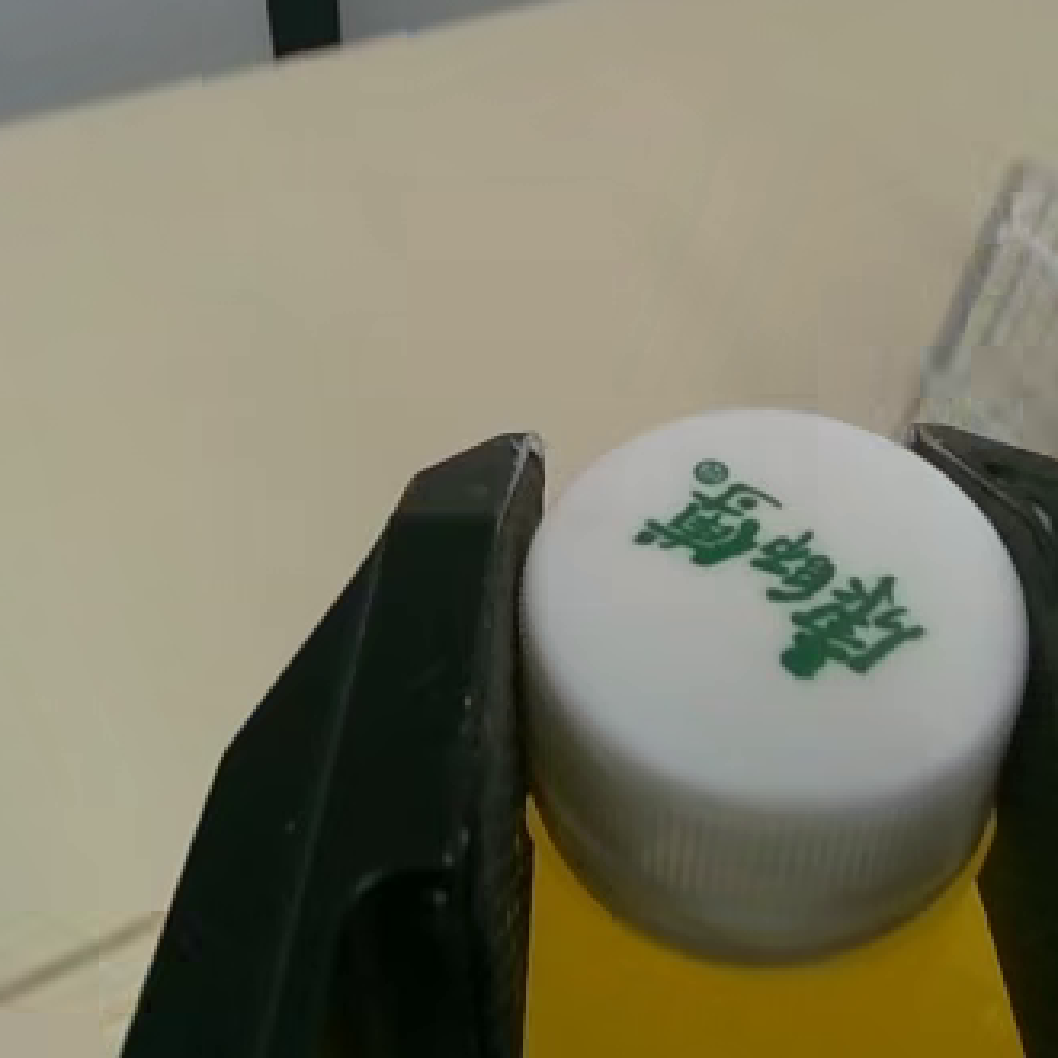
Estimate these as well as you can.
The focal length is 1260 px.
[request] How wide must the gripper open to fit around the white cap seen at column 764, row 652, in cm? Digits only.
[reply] 2.9
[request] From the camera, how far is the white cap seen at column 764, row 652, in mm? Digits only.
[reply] 74
